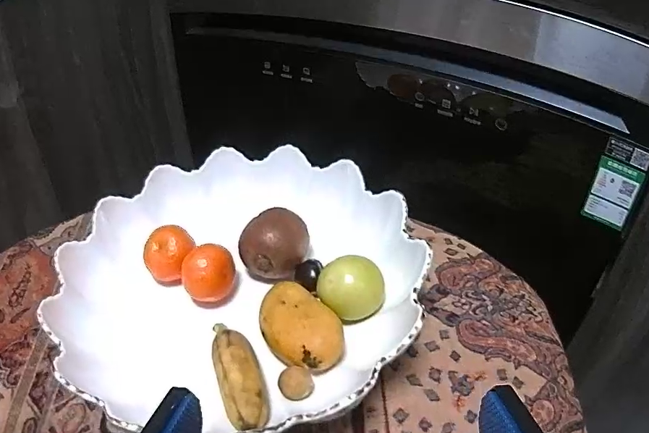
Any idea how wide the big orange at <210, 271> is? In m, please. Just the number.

0.042

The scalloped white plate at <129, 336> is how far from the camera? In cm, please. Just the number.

32.4

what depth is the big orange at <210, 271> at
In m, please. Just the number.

0.329

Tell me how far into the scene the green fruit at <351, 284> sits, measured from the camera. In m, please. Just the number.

0.312

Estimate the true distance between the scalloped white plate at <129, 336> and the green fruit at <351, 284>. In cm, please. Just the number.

17.9

